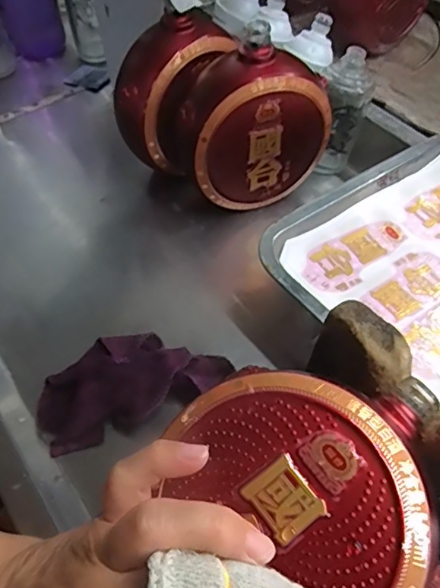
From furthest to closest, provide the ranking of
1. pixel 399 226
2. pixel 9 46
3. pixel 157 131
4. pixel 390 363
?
pixel 9 46 > pixel 157 131 > pixel 399 226 > pixel 390 363

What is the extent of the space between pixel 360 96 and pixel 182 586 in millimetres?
486

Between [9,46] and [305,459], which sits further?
[9,46]

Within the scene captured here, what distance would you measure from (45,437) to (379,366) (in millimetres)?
248

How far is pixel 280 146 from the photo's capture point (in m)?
0.47

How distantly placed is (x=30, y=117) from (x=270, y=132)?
1.124 ft

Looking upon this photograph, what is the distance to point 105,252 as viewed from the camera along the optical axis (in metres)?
0.49

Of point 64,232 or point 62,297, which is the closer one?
point 62,297

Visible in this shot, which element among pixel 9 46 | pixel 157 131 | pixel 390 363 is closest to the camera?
pixel 390 363

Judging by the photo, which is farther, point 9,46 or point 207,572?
point 9,46

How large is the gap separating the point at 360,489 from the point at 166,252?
0.33 meters

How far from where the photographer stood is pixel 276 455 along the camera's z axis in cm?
22.9

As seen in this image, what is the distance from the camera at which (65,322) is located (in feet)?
1.46

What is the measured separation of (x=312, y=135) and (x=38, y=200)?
0.28 meters

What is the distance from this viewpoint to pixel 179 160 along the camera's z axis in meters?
0.53

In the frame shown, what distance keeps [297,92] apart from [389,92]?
19.6cm

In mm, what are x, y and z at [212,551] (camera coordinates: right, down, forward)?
(-3, 89, 170)

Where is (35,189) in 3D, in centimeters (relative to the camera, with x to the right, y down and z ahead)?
(-19.7, -11.0, 55.3)

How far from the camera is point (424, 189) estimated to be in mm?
455

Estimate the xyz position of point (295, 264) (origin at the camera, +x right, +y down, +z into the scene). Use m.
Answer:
(0.057, -0.022, 0.396)

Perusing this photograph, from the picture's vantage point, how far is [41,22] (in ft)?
2.36

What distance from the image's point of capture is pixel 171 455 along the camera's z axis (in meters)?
0.19

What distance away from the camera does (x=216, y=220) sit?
51.7 cm
